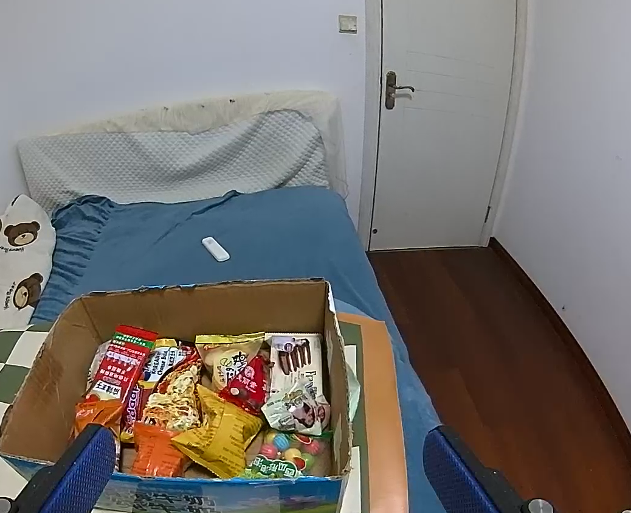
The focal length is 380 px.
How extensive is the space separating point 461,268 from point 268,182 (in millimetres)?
1209

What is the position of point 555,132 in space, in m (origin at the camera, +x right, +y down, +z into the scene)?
(1.229, -0.678, 1.559)

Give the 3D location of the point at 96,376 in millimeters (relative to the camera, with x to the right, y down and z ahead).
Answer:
(-256, 134, 370)

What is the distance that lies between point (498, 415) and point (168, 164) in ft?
5.78

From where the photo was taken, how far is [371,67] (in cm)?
159.4

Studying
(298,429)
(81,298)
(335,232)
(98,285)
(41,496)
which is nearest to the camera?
(41,496)

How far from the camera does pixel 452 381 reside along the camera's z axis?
1.42 meters

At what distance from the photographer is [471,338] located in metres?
1.64

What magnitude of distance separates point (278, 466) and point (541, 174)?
6.588 feet

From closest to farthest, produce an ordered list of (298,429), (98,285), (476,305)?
1. (298,429)
2. (98,285)
3. (476,305)

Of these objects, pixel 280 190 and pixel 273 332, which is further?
pixel 280 190

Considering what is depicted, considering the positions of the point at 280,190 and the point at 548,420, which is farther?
the point at 280,190

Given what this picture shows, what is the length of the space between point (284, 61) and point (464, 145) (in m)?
1.03

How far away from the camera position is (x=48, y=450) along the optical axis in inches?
11.63

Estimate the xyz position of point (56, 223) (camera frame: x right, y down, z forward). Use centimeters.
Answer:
(-116.4, -19.8, 142.2)

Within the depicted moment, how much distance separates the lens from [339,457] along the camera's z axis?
0.29 meters

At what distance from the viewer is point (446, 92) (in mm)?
1707

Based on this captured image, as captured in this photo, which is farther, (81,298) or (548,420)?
(548,420)

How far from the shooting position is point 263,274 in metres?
1.20

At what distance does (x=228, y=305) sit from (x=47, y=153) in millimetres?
1613

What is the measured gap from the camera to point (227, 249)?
1.32m

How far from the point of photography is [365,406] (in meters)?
0.38

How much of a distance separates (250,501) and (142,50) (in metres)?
1.71
